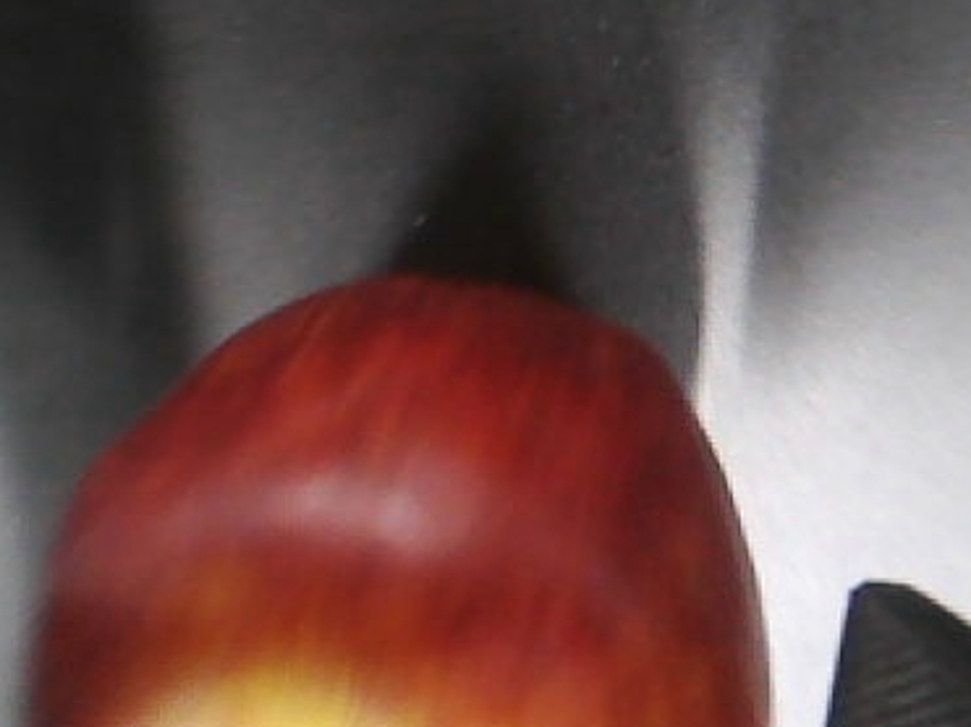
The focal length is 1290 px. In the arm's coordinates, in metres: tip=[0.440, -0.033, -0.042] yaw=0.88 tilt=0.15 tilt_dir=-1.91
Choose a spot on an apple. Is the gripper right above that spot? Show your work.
Apple: pixel (404, 655)
Where the gripper would land: (425, 659)
Error right in the image ≈ 0.001 m
Error up in the image ≈ 0.013 m
Image right, in the arm's axes = (cos(yaw), sin(yaw)) = (cos(0.88), sin(0.88)) = (0.637, 0.771)
Image up, in the arm's axes = (-sin(yaw), cos(yaw)) = (-0.771, 0.637)
Move = error right * image right + error up * image up = 0.001 * (0.637, 0.771) + 0.013 * (-0.771, 0.637) = (-0.009, 0.009) m
New position = tip + move = (0.440, -0.033) + (-0.009, 0.009) = (0.431, -0.024) m
Distance to move = sqrt((-0.009)^2 + 0.009^2) = 0.013 m
Lined up (within 0.02 m)? 0.013 < 0.02, so yes
